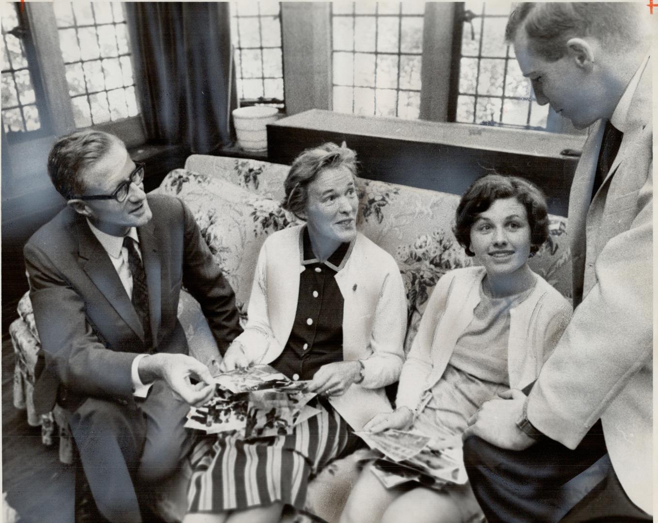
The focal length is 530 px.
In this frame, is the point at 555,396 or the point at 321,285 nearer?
the point at 555,396

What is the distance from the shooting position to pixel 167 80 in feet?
5.35

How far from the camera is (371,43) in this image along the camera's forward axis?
5.07 feet

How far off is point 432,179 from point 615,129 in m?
0.51

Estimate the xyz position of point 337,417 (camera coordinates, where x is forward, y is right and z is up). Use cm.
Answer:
(153, 2, -45)

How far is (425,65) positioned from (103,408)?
135 cm

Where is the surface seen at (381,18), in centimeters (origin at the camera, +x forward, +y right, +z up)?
(151, 15, 69)

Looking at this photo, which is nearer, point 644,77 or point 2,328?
point 644,77

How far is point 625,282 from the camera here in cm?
129

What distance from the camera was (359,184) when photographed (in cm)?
162

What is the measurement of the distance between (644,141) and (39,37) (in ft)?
5.29

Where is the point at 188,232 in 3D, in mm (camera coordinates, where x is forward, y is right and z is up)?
(1688, -445, 91)

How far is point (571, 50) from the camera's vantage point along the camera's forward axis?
1.27 metres

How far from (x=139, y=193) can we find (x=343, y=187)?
577 millimetres

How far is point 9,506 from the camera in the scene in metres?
1.56

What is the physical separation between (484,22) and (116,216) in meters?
1.13

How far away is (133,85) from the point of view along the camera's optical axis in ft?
5.24

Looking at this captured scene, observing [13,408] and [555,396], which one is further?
[13,408]

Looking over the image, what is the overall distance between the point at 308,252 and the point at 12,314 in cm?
87

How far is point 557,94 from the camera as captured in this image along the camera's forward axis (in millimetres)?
1337

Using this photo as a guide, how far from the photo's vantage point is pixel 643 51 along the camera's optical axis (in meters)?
1.29
